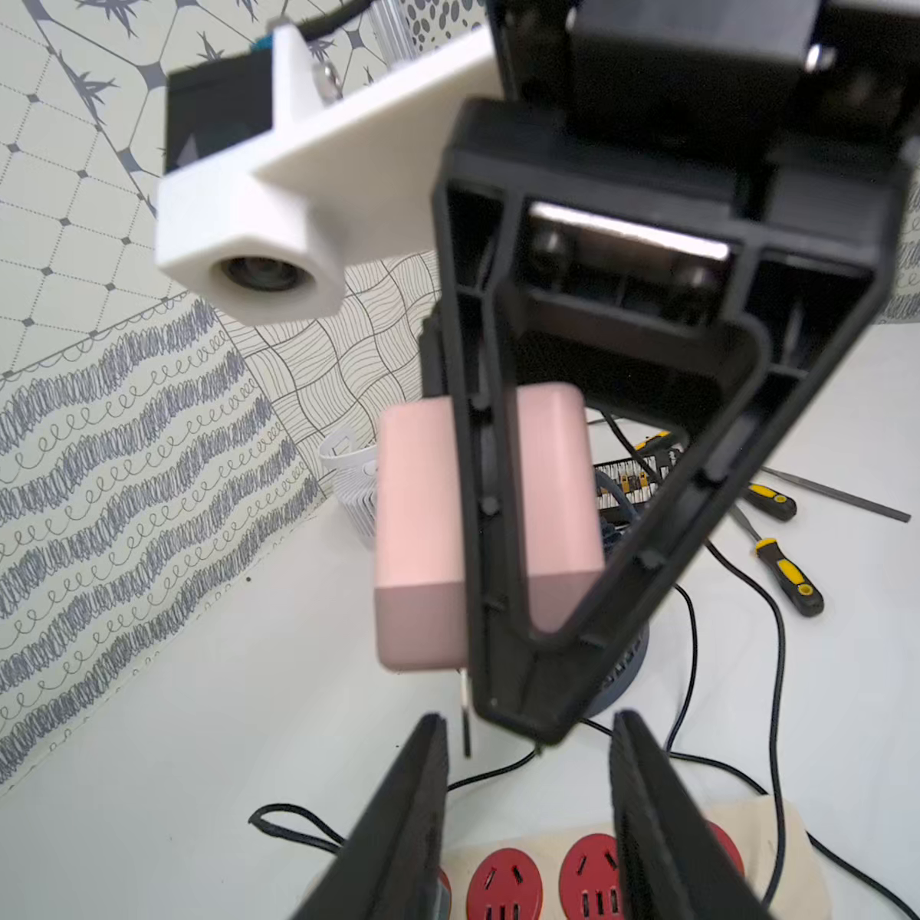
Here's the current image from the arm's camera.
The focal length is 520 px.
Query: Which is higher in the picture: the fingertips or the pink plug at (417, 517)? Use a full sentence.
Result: In the picture, the pink plug at (417, 517) appears higher than the fingertips.
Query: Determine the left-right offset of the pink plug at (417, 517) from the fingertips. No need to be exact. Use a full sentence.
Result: The TCP must translate sideways to align with the pink plug at (417, 517), by 0.02m to the left.
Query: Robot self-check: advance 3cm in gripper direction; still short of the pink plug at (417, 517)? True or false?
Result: False
